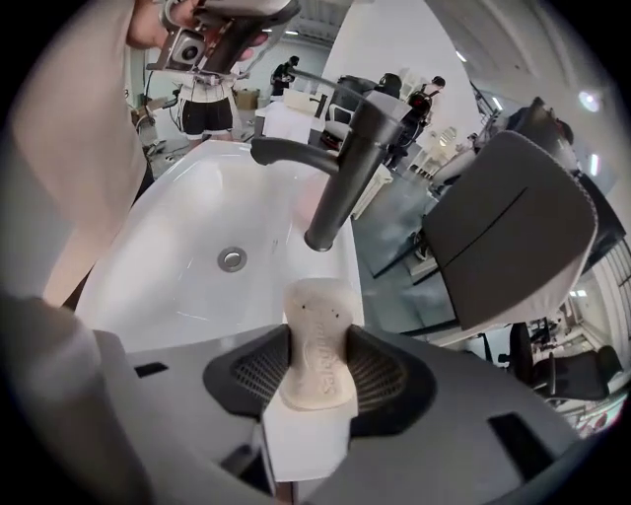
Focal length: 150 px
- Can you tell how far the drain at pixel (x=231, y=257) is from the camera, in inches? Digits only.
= 11.0
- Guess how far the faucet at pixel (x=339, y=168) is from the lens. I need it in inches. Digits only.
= 5.1
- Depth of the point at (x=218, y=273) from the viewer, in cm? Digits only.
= 25.7
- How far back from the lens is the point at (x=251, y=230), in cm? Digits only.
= 31.3
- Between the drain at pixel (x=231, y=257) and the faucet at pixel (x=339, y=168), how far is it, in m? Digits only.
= 0.265
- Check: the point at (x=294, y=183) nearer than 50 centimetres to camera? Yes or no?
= Yes.
